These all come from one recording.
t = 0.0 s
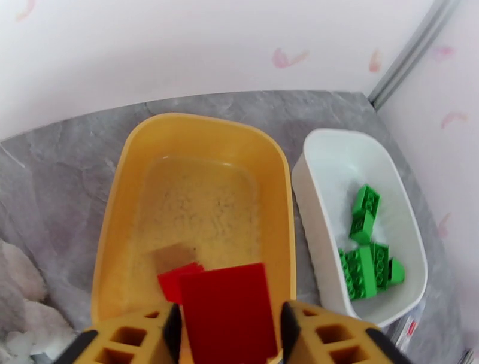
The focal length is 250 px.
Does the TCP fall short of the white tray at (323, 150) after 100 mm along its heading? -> yes
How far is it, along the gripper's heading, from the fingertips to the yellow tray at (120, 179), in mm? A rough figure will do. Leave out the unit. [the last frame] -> 129
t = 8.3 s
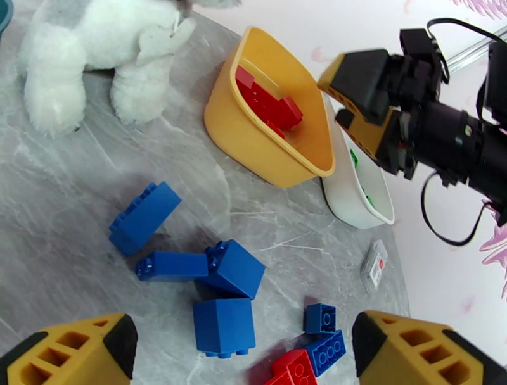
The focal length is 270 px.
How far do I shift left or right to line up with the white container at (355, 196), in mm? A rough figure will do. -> 150 to the right
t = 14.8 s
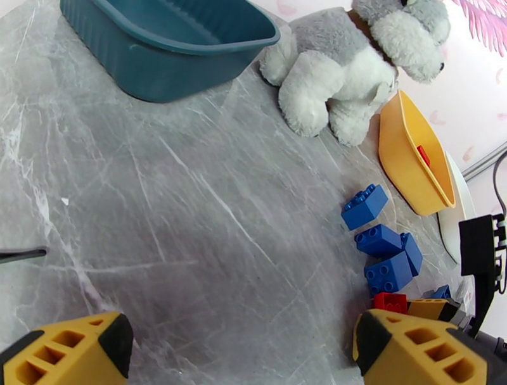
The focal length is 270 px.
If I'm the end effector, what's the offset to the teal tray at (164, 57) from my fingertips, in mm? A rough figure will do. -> 50 to the left; 96 up; 103 forward
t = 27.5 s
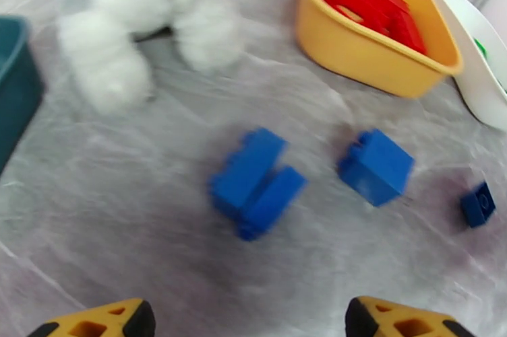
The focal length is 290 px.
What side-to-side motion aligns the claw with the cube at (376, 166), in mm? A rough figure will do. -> 76 to the right
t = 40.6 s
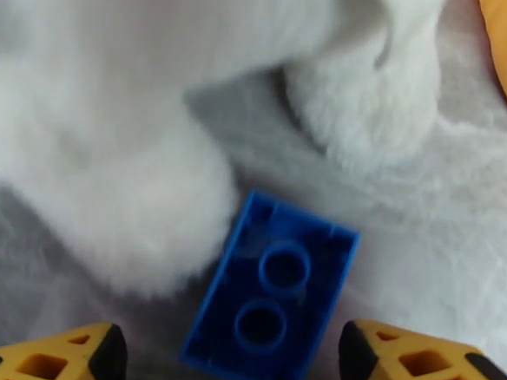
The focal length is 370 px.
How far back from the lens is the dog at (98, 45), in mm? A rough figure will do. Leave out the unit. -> 40
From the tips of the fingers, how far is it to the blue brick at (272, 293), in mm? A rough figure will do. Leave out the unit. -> 17
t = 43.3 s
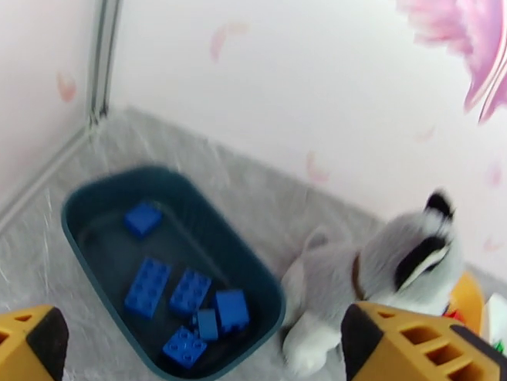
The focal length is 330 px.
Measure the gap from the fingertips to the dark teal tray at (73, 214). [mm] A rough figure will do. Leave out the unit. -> 285
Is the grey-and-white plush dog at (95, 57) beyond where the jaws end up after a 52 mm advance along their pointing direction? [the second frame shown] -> yes
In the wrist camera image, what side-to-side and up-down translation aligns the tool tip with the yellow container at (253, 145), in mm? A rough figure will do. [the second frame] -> 6 to the right; 13 up
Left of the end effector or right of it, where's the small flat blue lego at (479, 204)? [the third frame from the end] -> right
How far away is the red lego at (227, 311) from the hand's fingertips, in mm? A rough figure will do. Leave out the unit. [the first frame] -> 20
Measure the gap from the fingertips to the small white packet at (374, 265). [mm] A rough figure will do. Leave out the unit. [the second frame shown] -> 373
